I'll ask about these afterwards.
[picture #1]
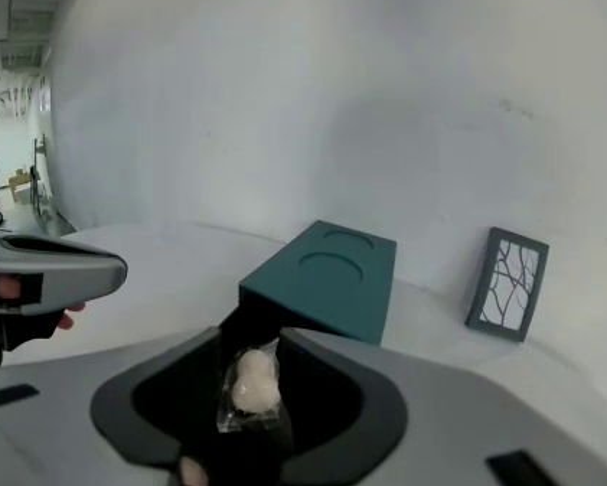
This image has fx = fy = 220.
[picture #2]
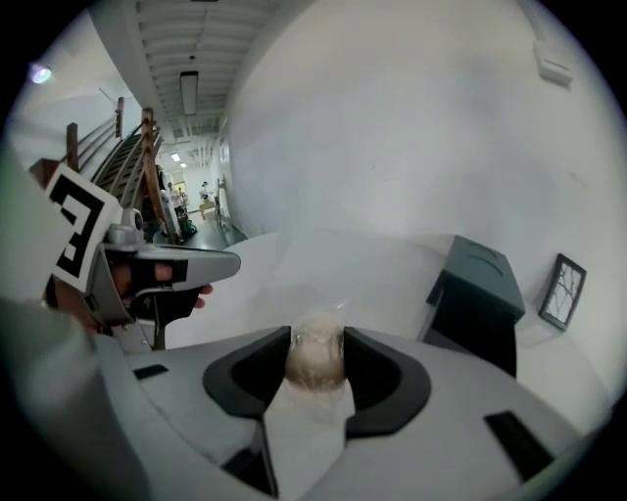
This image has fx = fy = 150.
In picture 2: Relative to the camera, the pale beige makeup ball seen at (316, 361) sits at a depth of 3 inches.
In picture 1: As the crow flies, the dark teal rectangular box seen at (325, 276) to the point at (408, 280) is 8 inches.
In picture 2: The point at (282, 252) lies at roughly 15 inches from the camera.
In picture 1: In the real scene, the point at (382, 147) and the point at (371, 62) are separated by 5 inches, point to point.
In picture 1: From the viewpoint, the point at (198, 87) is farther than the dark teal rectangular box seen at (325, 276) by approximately 5 inches.
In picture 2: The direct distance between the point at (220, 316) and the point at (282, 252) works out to 8 inches.
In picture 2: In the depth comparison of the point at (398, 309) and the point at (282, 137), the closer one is the point at (398, 309).
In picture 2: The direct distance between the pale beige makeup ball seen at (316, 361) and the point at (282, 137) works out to 41 inches.
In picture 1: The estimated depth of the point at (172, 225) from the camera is 18 inches.
